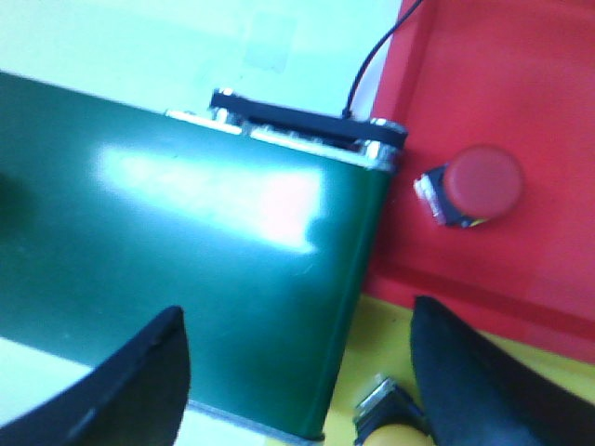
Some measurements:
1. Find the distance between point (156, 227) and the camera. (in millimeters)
249 mm.
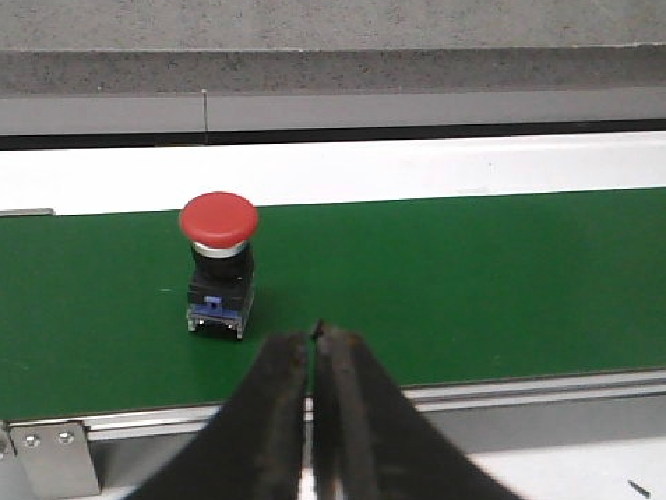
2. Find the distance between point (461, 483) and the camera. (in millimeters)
73 mm.
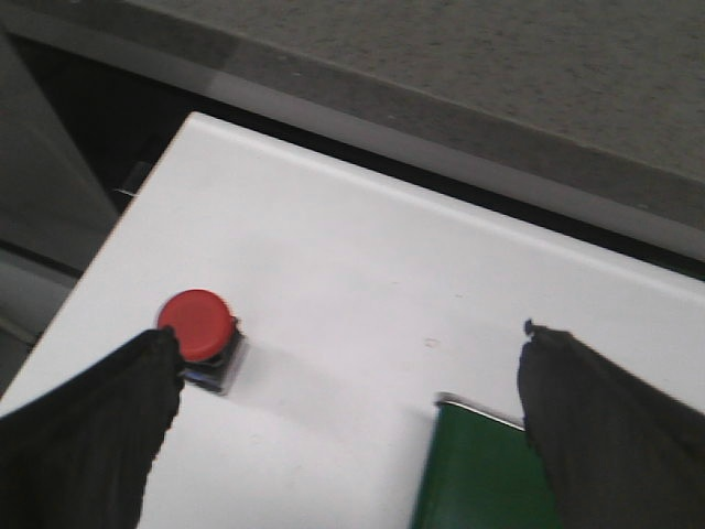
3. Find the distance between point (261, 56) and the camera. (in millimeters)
356 mm.
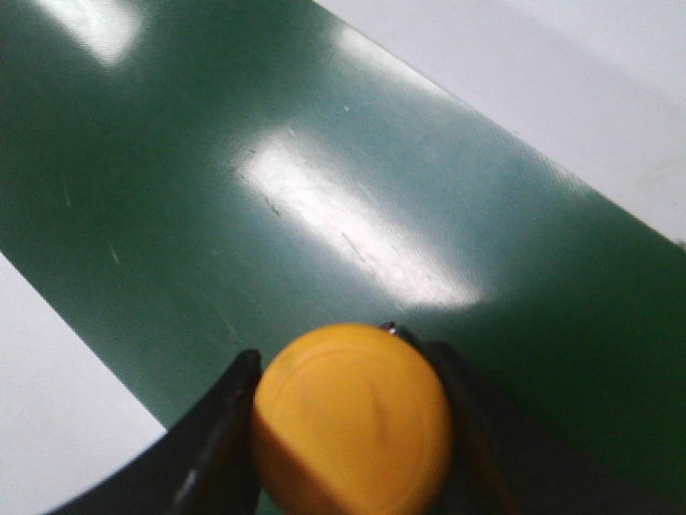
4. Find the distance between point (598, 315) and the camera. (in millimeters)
156 mm.
